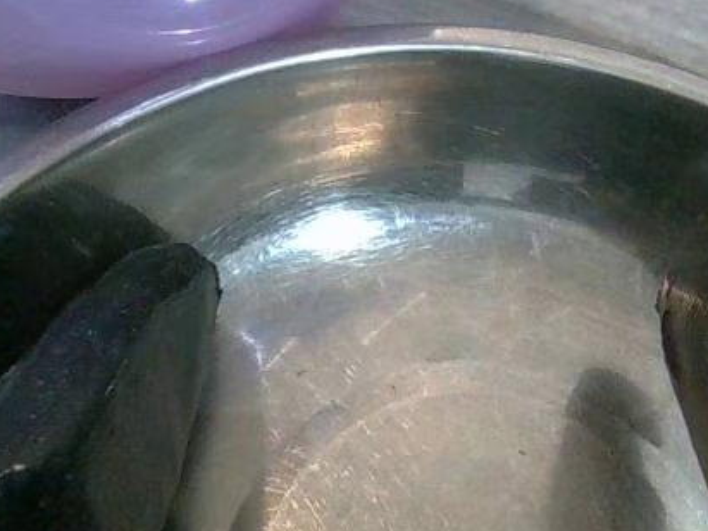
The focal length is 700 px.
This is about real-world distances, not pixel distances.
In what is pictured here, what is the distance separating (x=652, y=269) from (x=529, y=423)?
3.4 centimetres

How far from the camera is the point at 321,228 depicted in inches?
4.56

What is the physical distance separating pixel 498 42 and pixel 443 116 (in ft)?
0.046

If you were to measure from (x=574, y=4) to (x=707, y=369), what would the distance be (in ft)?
0.368

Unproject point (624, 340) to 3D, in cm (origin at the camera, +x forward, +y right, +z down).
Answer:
(11.3, 4.4, 1.2)

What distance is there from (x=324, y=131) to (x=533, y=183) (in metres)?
0.037

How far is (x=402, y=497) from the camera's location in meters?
0.100

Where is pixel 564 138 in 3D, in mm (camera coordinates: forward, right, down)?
(113, 34, -21)

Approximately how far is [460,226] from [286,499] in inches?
2.08

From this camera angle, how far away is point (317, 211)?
11.5 cm

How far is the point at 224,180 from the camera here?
10.8 centimetres

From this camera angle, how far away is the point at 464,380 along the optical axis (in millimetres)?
110

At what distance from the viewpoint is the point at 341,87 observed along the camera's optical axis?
104 mm

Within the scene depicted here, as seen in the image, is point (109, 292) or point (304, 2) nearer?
point (109, 292)

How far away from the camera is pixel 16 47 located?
0.364 ft

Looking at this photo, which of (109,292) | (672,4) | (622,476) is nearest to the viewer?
(109,292)

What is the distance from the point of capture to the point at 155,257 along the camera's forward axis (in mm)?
92

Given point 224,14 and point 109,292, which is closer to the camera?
point 109,292

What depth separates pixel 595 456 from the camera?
4.10 inches

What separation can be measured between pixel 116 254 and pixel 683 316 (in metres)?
0.083

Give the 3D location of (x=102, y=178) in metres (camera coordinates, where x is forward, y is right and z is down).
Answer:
(0.095, -0.034, -0.012)

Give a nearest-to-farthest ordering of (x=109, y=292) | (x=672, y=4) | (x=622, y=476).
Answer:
(x=109, y=292) → (x=622, y=476) → (x=672, y=4)

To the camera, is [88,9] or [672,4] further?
[672,4]
